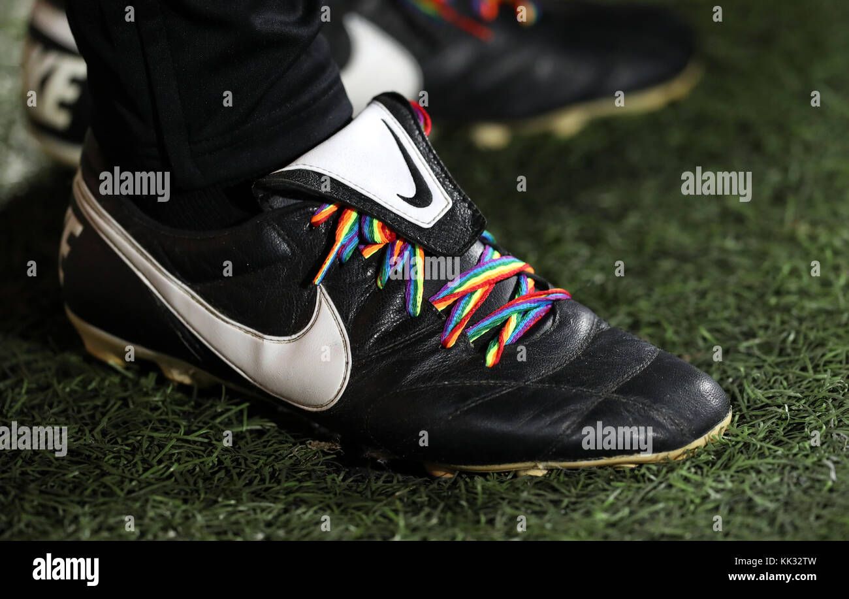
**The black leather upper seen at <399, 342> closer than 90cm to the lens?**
Yep

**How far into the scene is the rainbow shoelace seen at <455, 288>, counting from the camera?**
54.7cm

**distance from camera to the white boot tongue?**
54.0cm

